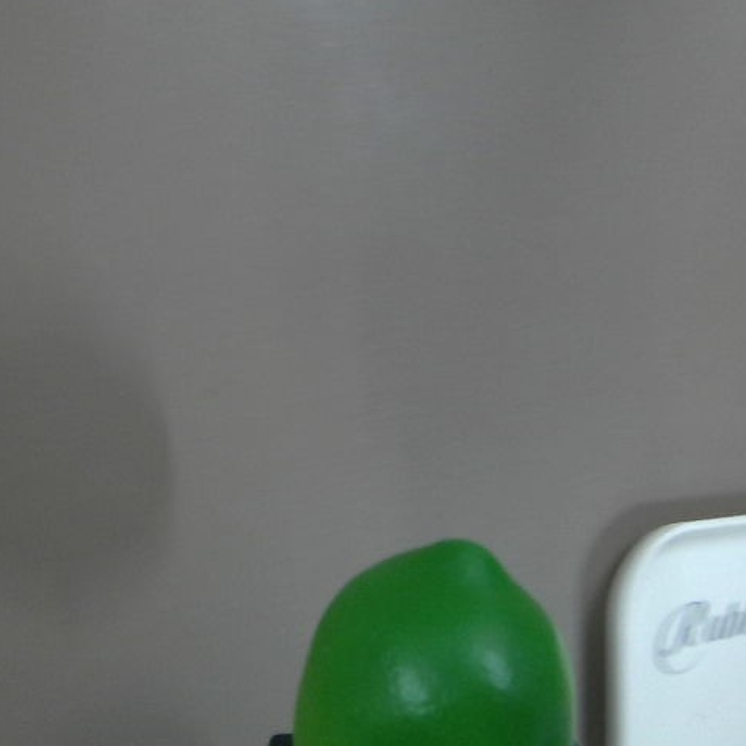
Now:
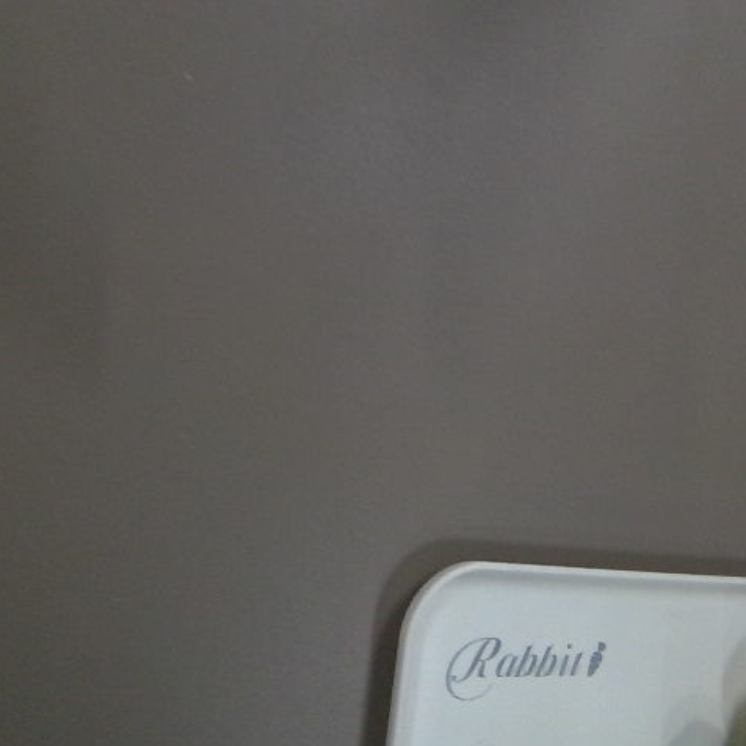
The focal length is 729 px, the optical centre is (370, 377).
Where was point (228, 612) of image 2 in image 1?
hidden
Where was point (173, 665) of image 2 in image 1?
hidden
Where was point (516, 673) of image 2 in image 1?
[722, 635]
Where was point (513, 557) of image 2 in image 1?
[702, 511]
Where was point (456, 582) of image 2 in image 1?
[652, 549]
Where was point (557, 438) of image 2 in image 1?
[728, 373]
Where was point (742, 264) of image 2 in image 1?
out of view
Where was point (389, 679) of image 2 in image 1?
[599, 666]
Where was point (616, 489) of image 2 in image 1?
out of view
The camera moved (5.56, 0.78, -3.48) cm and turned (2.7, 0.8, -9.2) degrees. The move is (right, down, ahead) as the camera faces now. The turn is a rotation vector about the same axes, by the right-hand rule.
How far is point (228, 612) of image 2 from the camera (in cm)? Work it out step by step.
In image 1: hidden, so can't triangulate
Depth by eye: about 28.0 cm
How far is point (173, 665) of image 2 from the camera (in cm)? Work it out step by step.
In image 1: hidden, so can't triangulate
Depth by eye: about 27.2 cm
